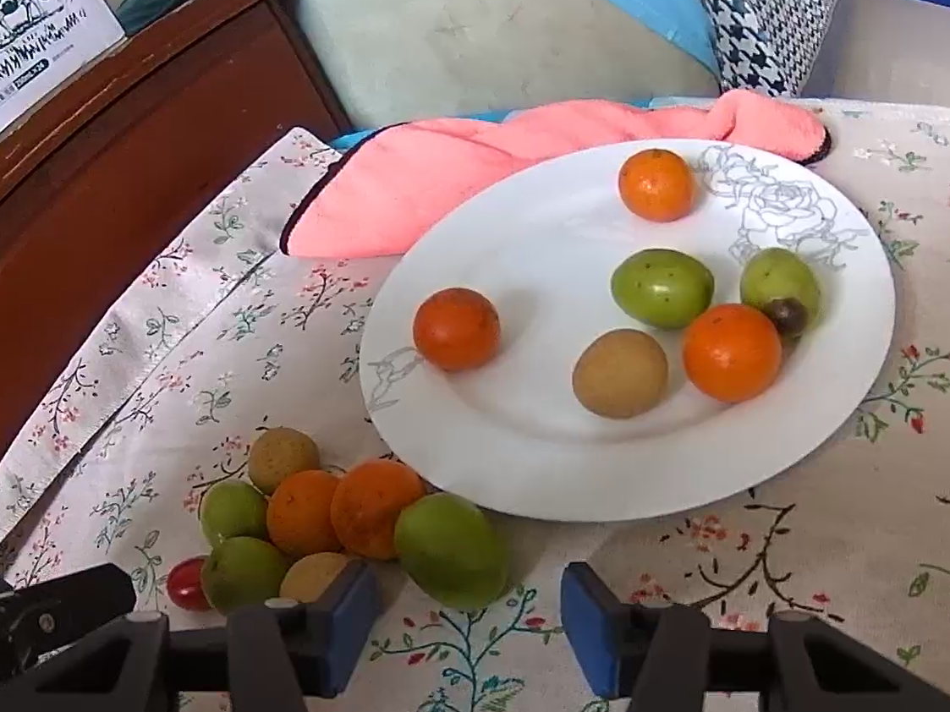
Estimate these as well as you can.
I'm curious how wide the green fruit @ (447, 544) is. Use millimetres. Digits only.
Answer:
36
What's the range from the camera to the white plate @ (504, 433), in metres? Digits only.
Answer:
0.205
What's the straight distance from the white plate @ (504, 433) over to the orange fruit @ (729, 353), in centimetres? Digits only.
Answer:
7.6
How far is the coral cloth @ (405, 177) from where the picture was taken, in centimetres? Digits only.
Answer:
32.7
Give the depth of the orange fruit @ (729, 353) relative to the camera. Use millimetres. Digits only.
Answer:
169
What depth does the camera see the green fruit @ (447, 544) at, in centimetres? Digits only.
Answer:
16.9
